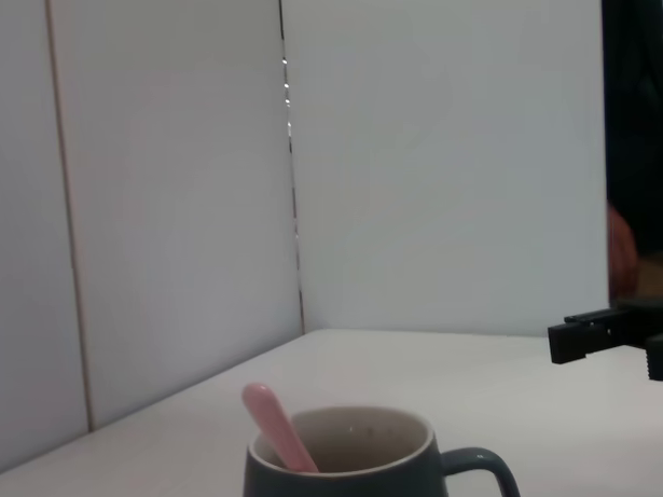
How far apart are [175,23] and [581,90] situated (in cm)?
43.7

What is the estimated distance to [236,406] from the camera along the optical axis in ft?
2.015

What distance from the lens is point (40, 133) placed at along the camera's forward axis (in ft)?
1.729

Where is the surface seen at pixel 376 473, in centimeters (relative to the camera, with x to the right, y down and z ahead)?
(1.6, 8.2, 24.0)

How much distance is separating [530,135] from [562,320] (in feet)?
0.716

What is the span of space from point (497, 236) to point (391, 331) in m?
0.189

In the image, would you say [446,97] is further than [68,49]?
Yes

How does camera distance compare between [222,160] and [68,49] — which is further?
[222,160]

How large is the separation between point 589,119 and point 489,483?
0.465m

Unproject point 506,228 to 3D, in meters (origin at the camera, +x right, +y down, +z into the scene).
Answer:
(0.207, -0.024, 0.781)

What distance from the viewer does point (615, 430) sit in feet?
1.580

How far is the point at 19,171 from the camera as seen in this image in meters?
0.511

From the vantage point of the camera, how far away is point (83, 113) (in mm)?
565

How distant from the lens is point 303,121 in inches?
34.25

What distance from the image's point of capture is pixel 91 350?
1.880 ft

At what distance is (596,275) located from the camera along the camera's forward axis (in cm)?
74.9

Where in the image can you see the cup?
(347, 467)

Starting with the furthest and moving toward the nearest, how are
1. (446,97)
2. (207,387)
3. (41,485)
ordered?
(446,97) → (207,387) → (41,485)
